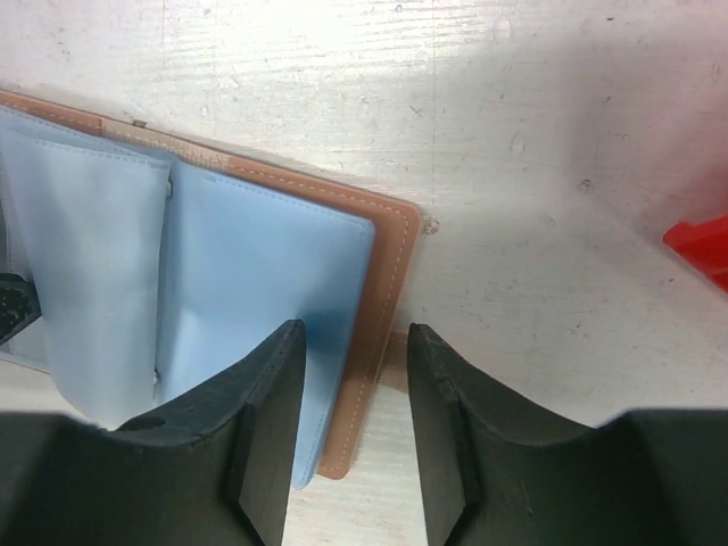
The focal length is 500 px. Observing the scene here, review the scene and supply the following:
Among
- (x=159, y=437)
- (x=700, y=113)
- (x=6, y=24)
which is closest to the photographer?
(x=159, y=437)

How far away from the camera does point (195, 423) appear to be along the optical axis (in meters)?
0.072

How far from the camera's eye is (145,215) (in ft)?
0.509

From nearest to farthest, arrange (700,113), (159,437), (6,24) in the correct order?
(159,437) < (700,113) < (6,24)

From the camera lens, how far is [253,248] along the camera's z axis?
15.4cm

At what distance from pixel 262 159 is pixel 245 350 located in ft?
0.211

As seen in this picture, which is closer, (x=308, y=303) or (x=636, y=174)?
(x=636, y=174)

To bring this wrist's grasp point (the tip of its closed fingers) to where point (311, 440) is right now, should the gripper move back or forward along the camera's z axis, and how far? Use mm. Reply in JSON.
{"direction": "forward", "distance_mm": 28}

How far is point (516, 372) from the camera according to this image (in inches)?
6.18

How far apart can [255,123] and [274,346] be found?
0.068 m

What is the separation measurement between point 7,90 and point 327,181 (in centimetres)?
10.8

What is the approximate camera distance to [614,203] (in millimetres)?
133

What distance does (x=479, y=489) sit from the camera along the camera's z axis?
6.2 centimetres

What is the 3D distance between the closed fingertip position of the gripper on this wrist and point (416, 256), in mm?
30

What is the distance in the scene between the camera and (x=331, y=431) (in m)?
0.178

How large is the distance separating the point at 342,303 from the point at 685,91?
0.107m

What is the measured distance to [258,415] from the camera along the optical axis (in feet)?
0.264

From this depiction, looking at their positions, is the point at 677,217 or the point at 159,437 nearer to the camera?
the point at 159,437

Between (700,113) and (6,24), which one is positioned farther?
(6,24)

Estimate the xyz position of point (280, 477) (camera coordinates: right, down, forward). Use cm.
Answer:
(-1.8, 4.3, 10.3)

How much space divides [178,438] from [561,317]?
4.71 inches

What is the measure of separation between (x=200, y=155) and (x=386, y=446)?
0.117 m

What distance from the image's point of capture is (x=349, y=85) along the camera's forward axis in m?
0.136

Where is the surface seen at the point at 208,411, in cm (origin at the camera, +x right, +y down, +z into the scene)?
(-2.5, 2.2, 7.9)

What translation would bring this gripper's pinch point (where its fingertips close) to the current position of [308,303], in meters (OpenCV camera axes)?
(-0.015, -0.008, 0.007)

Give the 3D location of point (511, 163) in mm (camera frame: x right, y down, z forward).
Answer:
(40, -30, 135)

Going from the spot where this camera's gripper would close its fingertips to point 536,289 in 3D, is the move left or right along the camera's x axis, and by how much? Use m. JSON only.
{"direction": "right", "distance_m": 0.054}
